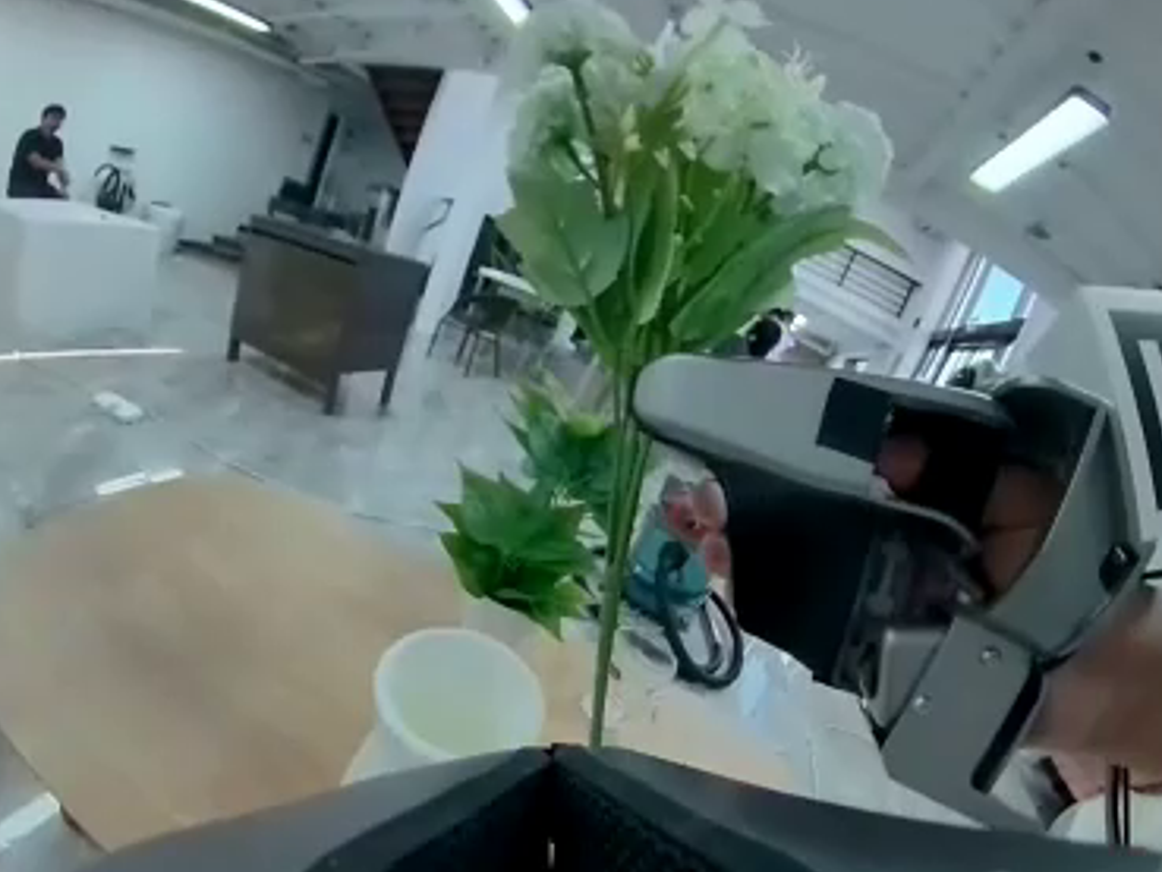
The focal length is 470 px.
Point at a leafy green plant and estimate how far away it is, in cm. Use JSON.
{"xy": [514, 552], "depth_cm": 46.7}
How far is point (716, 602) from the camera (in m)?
1.815
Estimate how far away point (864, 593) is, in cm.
13.4
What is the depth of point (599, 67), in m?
0.125
